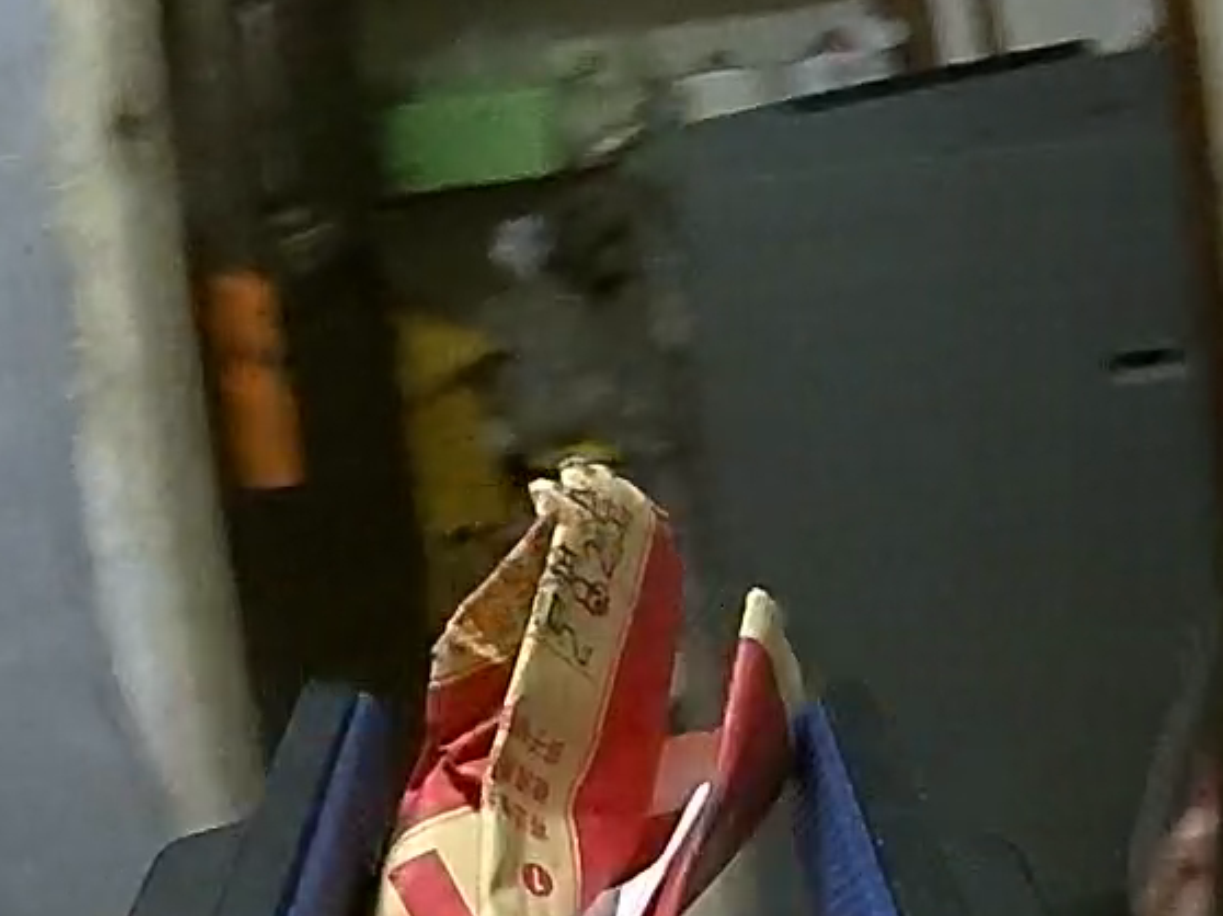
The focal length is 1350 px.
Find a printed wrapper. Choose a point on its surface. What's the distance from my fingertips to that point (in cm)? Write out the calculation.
Where the fingertips would meet: pixel (575, 742), depth ~ 12.9 cm
Printed wrapper: pixel (538, 882), depth ~ 9.2 cm
Ahead = object depth - fingertip depth = 9.2 - 12.9 = -3.7 cm
Right of the fingertips ~ -0.3 cm
Down from the fingertips ~ 0.0 cm
Total distance = sqrt(ahead**2 + right**2 + down**2) = sqrt((-3.7)**2 + (-0.3)**2 + 0.0**2) = 3.7 cm
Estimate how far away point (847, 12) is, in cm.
200.2
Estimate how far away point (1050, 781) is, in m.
1.14
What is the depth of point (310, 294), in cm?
159.8
